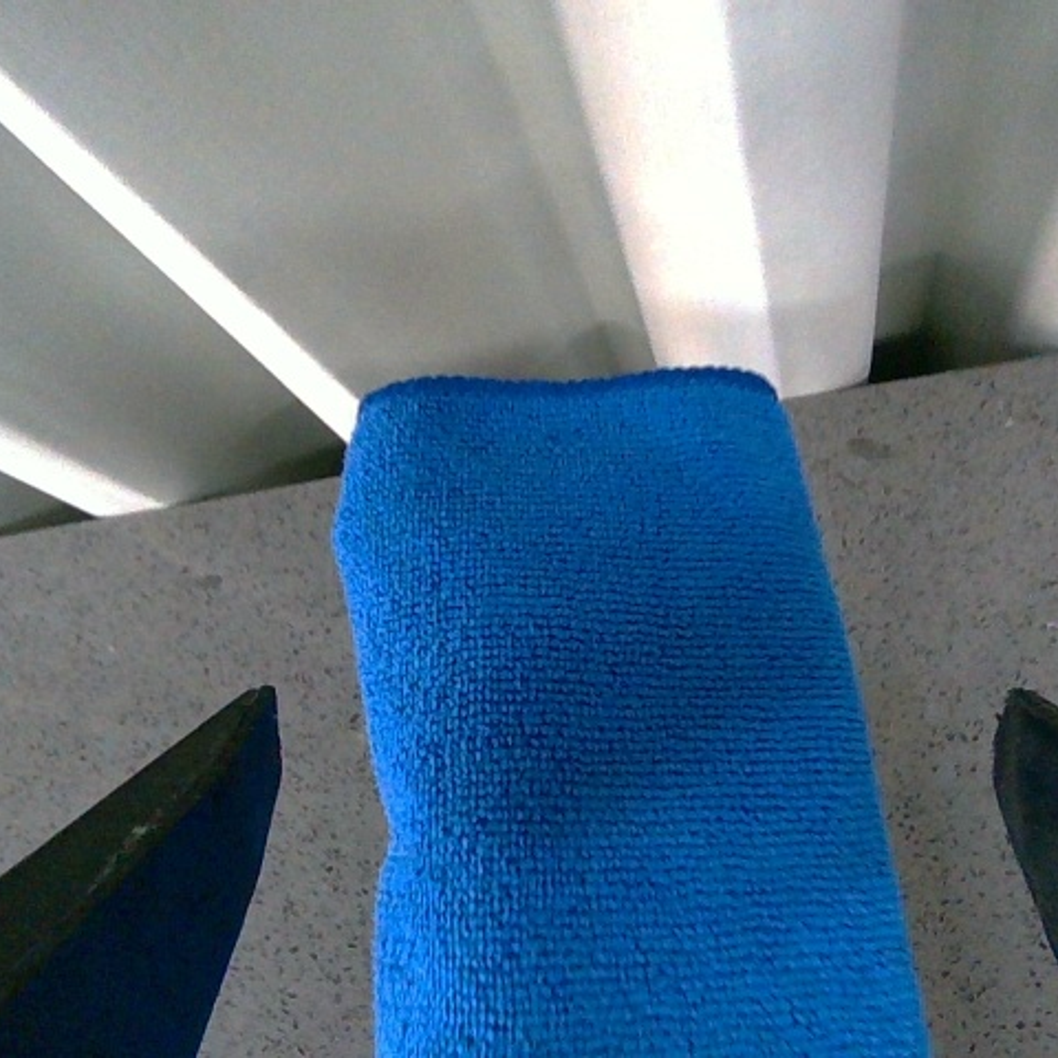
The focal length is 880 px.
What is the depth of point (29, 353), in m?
0.331
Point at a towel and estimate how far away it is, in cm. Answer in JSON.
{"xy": [638, 860], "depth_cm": 15.3}
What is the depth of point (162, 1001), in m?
0.077
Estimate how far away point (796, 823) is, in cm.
16.0
